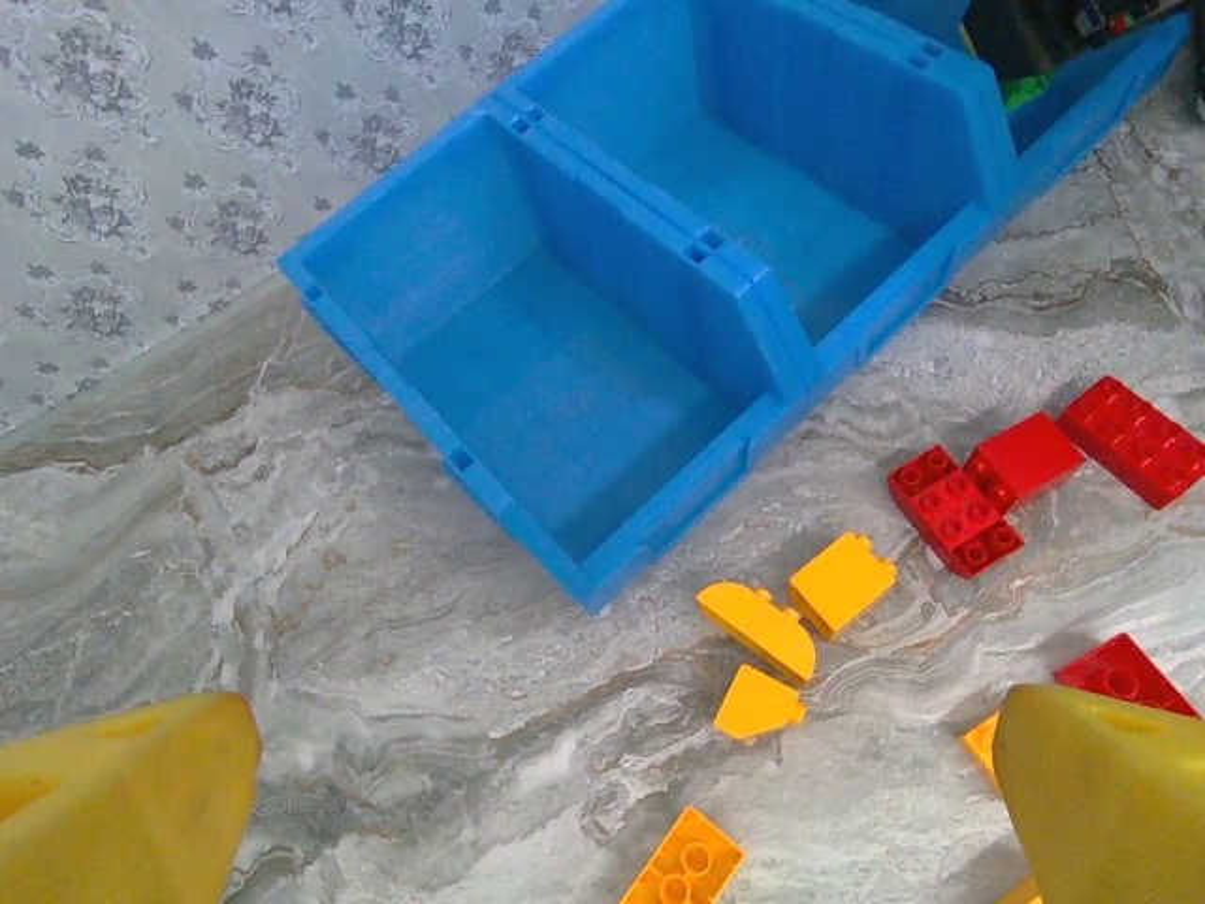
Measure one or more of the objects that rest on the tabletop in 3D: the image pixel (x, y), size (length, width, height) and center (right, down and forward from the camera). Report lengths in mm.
- red toy block: [946, 507]; [62, 37, 24]; [173, 32, 366] mm

